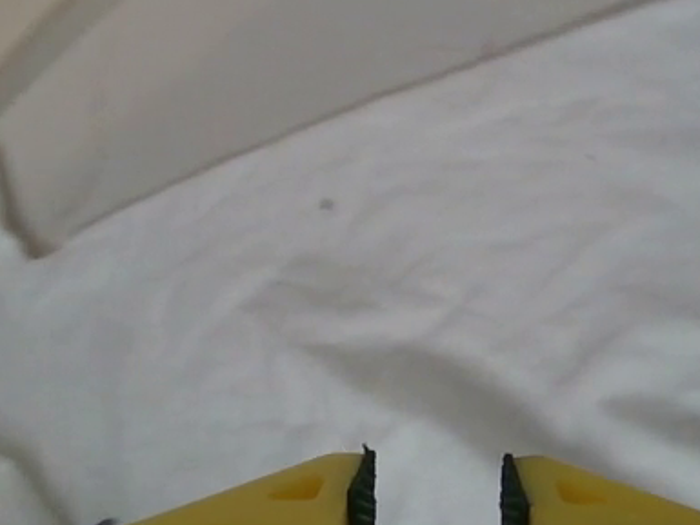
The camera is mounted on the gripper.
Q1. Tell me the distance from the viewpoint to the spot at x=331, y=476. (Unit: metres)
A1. approximately 0.084 m

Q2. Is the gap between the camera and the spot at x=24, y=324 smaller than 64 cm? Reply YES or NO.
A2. YES

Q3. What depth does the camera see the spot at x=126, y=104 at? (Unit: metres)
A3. approximately 0.323 m

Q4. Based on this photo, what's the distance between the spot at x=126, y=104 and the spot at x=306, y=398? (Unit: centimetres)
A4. approximately 15.3 cm

